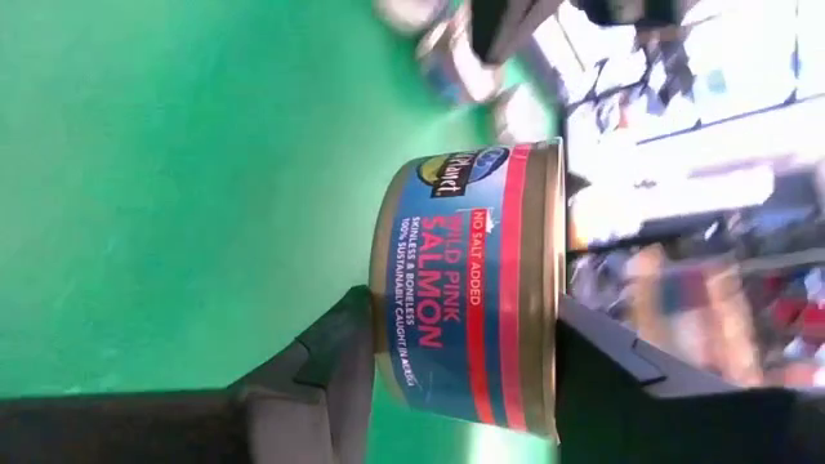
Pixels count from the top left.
(1) The tin at x=468, y=242: how wide, in m? Number only.
Solution: 0.043
(2) Give me the range from the camera to the tin at x=468, y=242. (in m) Number only.
Solution: 0.090
(3) What would a ruler say the tin at x=468, y=242 is, lengthwise, in m? Number only.
Solution: 0.066
